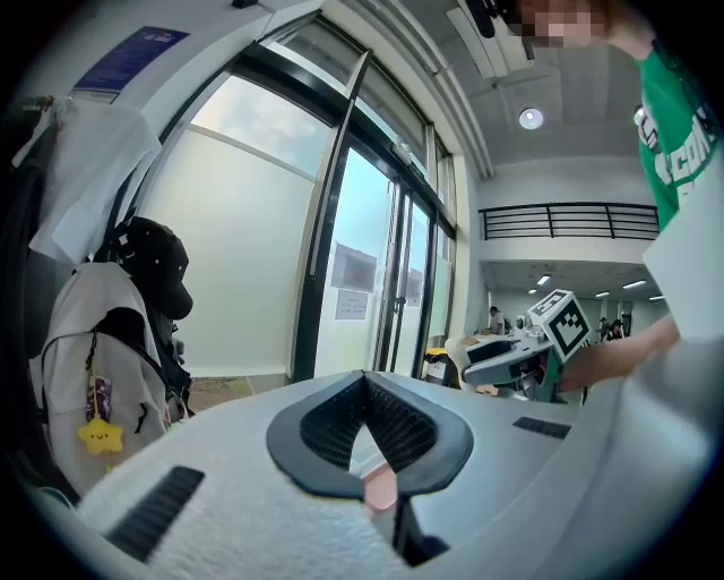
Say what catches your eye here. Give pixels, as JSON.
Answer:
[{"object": "dish", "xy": [382, 489]}]

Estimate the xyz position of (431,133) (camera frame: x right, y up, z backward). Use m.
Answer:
(1.281, 2.806, -2.376)

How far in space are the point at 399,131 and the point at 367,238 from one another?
182.3 centimetres

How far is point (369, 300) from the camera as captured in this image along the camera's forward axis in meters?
1.38

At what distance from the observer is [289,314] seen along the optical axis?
0.95 m

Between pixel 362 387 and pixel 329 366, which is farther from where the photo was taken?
pixel 329 366

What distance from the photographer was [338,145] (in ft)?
3.27

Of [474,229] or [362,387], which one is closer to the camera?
[362,387]

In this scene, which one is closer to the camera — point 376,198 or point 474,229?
point 376,198

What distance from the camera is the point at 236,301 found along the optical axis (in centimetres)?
74.9

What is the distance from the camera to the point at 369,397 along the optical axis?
91 millimetres

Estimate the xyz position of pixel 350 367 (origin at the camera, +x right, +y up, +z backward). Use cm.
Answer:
(-9.3, -65.5, -128.5)

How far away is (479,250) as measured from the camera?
3.23 m

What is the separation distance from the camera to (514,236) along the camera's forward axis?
299.8cm

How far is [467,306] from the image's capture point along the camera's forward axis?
255.8 centimetres

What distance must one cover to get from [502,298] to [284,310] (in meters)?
5.96

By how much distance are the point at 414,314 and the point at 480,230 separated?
3103mm

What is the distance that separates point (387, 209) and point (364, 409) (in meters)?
1.65
